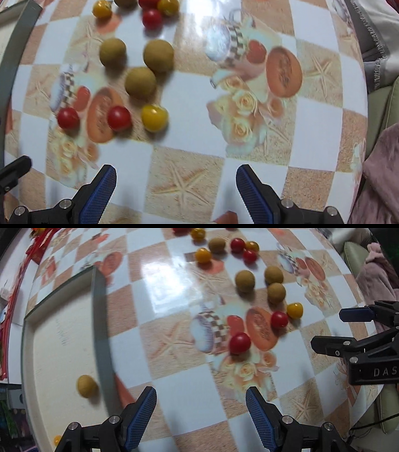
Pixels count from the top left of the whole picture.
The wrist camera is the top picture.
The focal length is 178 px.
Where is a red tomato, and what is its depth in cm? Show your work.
Pixel: (119, 119)
Opposite edges: (115, 105), (122, 131)
Span in pixels = sqrt((122 - 115)^2 + (131 - 105)^2) = 27 px
Actual span ≈ 2.2 cm
Depth = focal length * actual span / span in pixels = 178 * 2.2 / 27 = 14.5 cm
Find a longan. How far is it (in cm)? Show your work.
Pixel: (140, 83)
Opposite edges: (138, 99), (143, 66)
Span in pixels = sqrt((143 - 138)^2 + (99 - 66)^2) = 33 px
Actual span ≈ 2.7 cm
Depth = focal length * actual span / span in pixels = 178 * 2.7 / 33 = 14.6 cm
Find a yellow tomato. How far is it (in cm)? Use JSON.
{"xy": [154, 117], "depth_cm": 13.7}
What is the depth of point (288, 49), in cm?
14.4
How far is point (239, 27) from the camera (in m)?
0.152
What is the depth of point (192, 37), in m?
0.156
